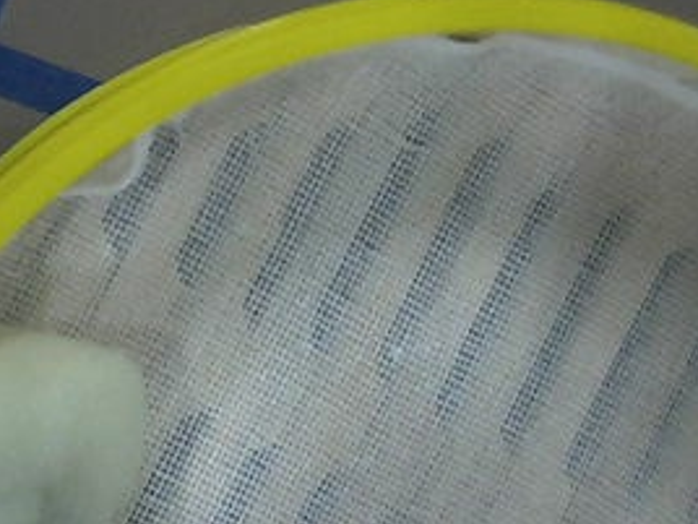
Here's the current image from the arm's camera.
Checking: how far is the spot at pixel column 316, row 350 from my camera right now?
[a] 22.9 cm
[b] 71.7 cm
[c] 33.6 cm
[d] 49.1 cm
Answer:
[a]
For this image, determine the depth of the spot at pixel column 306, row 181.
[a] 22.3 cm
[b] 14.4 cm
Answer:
[a]
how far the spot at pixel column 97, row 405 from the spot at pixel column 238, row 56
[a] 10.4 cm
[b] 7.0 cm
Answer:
[b]
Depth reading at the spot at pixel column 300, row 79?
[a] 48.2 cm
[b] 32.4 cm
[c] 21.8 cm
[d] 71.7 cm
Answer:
[c]
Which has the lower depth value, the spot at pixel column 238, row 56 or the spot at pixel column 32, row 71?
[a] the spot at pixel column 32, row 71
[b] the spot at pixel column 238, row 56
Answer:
[b]
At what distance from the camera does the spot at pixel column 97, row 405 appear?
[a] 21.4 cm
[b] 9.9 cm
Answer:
[a]
